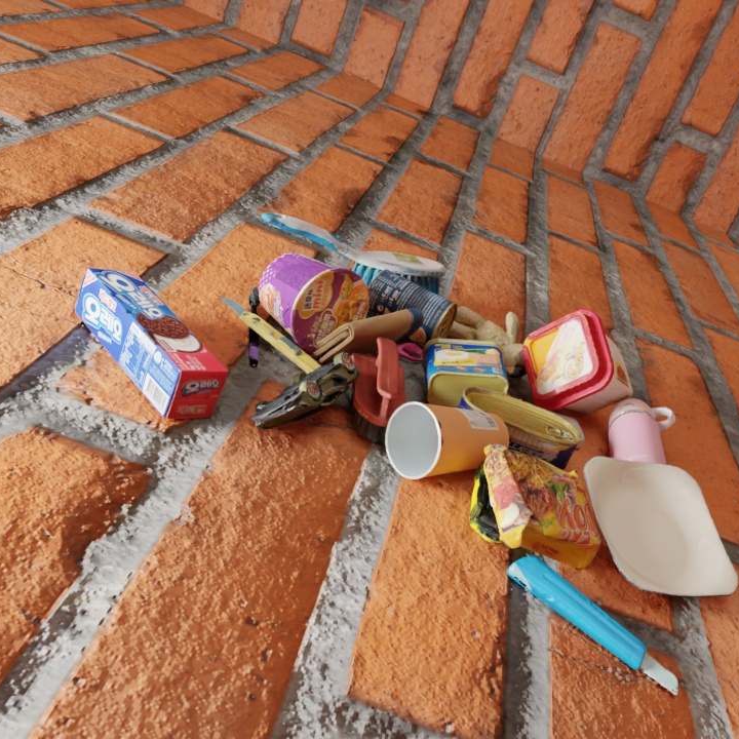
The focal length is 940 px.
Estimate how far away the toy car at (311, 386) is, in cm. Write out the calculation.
Edge pixels: (255, 425), (355, 366)
Real size across the view ≈ 12.0 cm
Size in the image = √((355 - 255)² + (425 - 366)²) = 116 px
Depth = focal length × real size / size in the image = 940 × 12.0 / 116 = 97.2 cm
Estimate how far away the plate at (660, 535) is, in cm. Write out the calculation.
Edge pixels: (586, 463), (735, 590)
Real size across the view ≈ 20.6 cm
Size in the image = √((735 - 586)² + (590 - 463)²) = 196 px
Depth = focal length × real size / size in the image = 940 × 20.6 / 196 = 98.8 cm
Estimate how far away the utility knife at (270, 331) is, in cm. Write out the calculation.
Edge pixels: (225, 297), (314, 370)
Real size across the view ≈ 13.2 cm
Size in the image = √((314 - 225)² + (370 - 297)²) = 115 px
Depth = focal length × real size / size in the image = 940 × 13.2 / 115 = 107.9 cm
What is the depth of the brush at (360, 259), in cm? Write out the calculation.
Edge pixels: (261, 219), (442, 275)
Real size across the view ≈ 25.8 cm
Size in the image = √((442 - 261)² + (275 - 219)²) = 189 px
Depth = focal length × real size / size in the image = 940 × 25.8 / 189 = 128.3 cm
